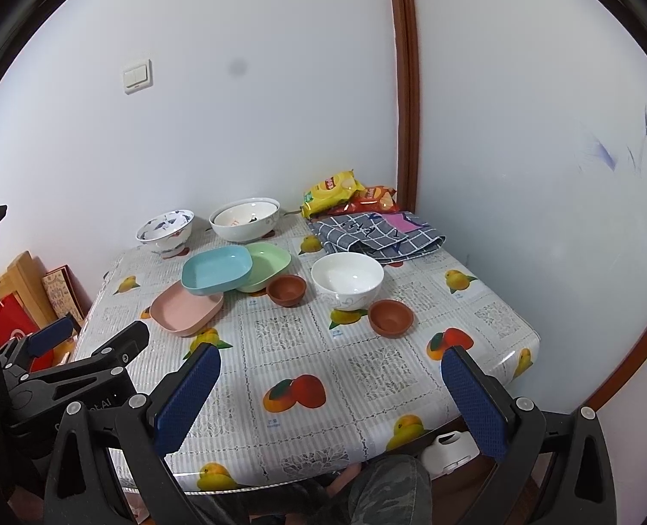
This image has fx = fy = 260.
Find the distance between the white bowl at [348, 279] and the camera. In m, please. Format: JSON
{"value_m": 0.48}
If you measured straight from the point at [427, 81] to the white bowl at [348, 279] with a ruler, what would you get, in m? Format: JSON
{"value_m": 0.65}
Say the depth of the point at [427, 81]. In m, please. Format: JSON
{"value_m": 0.62}
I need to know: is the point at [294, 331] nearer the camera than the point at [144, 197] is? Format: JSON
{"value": true}
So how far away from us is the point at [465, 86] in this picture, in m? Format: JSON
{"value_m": 0.49}
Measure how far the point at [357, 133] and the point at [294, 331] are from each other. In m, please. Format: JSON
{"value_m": 0.64}
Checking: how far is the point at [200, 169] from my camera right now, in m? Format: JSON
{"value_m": 0.68}
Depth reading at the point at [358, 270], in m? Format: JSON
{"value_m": 0.48}
